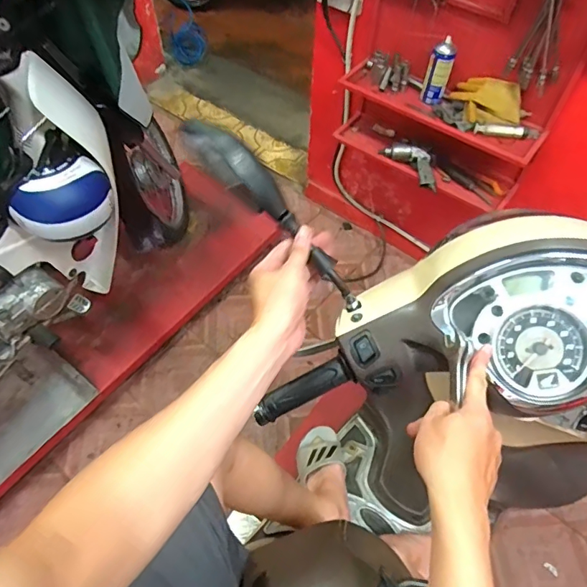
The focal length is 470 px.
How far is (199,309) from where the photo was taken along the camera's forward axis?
1.700 meters

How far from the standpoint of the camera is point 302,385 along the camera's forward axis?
0.562 meters

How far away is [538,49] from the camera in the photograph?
3.888ft

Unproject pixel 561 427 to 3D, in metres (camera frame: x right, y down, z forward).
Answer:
(0.382, 0.191, 0.675)

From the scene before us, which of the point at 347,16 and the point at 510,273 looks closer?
the point at 510,273

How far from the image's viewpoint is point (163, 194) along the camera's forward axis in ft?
5.816

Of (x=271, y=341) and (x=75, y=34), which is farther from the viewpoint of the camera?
(x=75, y=34)

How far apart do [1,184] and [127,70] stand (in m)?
0.421

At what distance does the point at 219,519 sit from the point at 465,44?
4.478 ft

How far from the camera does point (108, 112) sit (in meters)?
1.232

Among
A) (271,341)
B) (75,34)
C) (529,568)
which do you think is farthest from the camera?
(529,568)

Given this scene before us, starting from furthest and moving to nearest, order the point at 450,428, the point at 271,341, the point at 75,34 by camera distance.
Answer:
the point at 75,34 > the point at 271,341 > the point at 450,428

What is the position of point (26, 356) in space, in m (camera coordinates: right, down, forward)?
(-0.788, 0.185, 1.396)

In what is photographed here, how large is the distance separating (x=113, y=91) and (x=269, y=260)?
3.095ft

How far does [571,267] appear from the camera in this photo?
0.489 meters

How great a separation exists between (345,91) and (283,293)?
1.413 m

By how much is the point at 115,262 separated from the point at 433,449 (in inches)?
50.14

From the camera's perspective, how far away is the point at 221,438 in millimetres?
418

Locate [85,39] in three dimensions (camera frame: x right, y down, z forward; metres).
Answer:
(-0.468, -0.574, 1.068)

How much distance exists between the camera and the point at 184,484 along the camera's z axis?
0.397m

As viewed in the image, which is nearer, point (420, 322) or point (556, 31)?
point (420, 322)

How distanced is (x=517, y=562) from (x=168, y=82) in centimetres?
239.9

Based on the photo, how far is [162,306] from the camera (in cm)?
162.5
